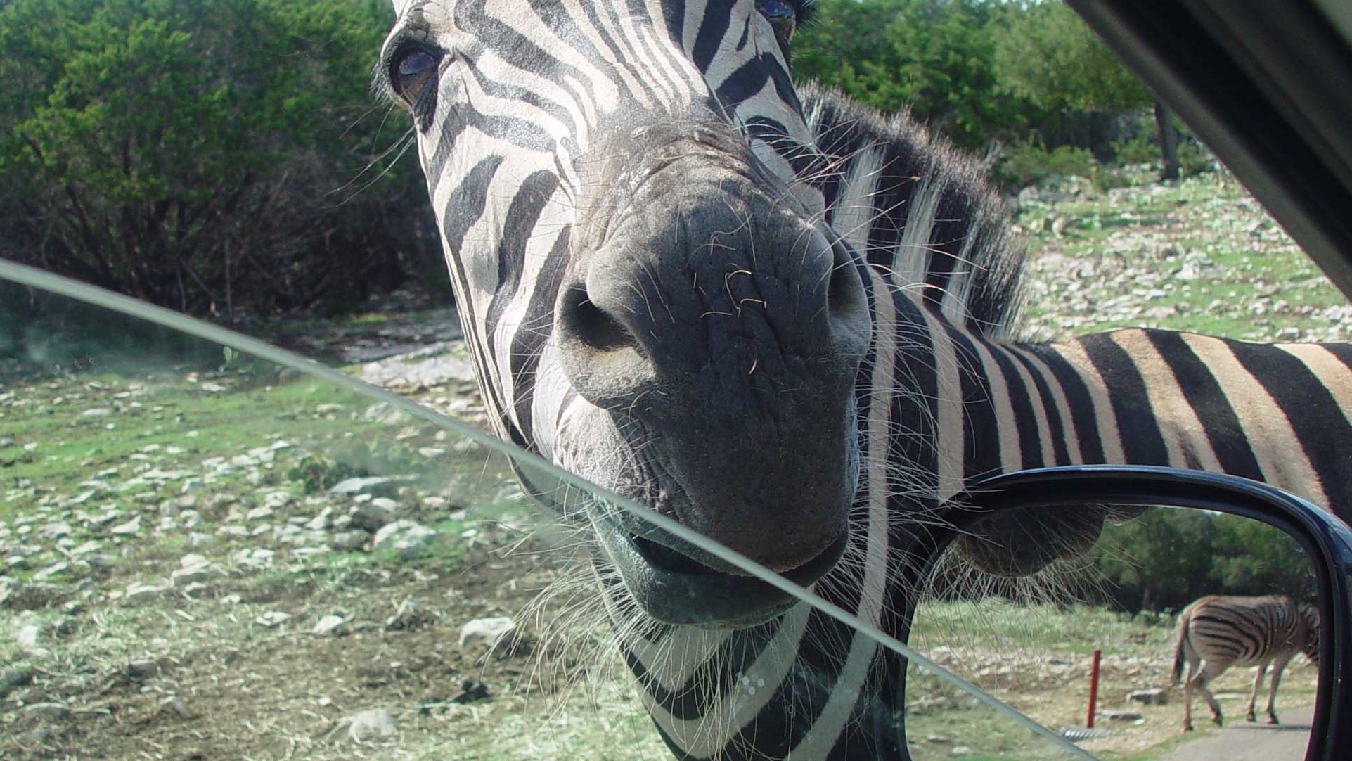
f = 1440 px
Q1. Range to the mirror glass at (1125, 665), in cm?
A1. About 63.3 cm from the camera.

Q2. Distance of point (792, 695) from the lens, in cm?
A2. It's about 43.0 cm away.

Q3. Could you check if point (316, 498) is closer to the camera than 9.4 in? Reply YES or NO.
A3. NO

